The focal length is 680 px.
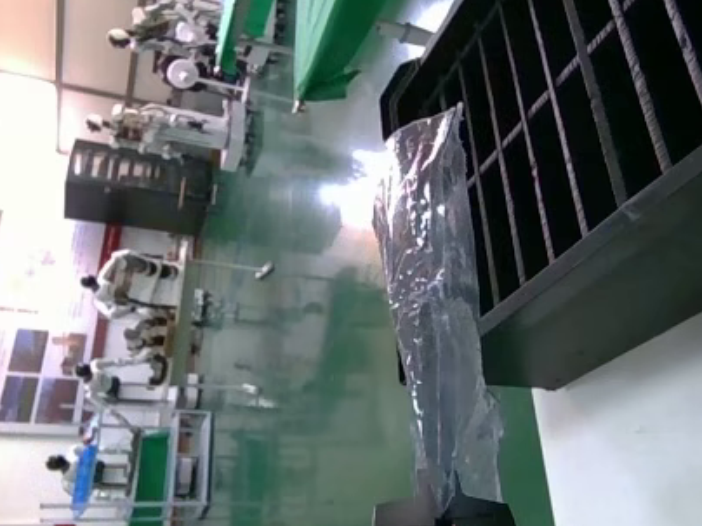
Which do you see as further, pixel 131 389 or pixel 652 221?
pixel 131 389

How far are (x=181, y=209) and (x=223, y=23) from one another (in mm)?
4068

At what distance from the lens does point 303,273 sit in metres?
4.667

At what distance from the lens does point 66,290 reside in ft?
27.984

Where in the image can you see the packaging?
[435, 299]

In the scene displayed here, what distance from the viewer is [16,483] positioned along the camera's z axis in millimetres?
7575

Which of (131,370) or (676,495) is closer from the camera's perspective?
(676,495)

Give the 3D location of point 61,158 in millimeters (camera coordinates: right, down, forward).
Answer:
(-3717, -1352, 9100)

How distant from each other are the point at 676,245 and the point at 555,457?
30.6cm

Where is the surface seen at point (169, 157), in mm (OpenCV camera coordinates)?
(-2055, -1213, 7955)

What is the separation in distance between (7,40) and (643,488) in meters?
8.599

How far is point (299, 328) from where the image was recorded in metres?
4.585

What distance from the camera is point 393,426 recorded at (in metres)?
2.995

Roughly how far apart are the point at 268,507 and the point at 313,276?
163.3 cm

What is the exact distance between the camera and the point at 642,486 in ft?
1.730

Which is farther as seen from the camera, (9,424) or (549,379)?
(9,424)

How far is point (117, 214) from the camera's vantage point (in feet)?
28.463

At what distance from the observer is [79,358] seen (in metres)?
8.267
